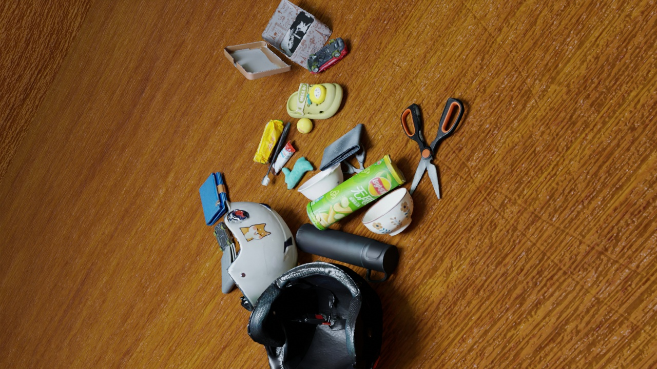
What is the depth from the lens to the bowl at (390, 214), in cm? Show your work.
Opposite edges: (368, 229), (411, 196)
True size parallel to the image plane ≈ 11.1 cm
Size in the image = √((411 - 368)² + (229 - 196)²) = 54 px
Focal length ≈ 470 px
Depth = focal length × true size / size in the image = 470 × 11.1 / 54 = 96.6 cm
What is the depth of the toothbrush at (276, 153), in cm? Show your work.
Opposite edges: (288, 121), (263, 185)
True size parallel to the image plane ≈ 18.1 cm
Size in the image = √((288 - 263)² + (185 - 121)²) = 69 px
Depth = focal length × true size / size in the image = 470 × 18.1 / 69 = 123.3 cm
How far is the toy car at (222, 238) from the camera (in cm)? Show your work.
Opposite edges: (217, 224), (228, 246)
True size parallel to the image plane ≈ 7.1 cm
Size in the image = √((228 - 217)² + (246 - 224)²) = 25 px
Depth = focal length × true size / size in the image = 470 × 7.1 / 25 = 133.5 cm
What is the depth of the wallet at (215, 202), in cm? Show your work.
Opposite edges: (209, 175), (218, 219)
True size parallel to the image plane ≈ 13.4 cm
Size in the image = √((218 - 209)² + (219 - 175)²) = 45 px
Depth = focal length × true size / size in the image = 470 × 13.4 / 45 = 140.0 cm
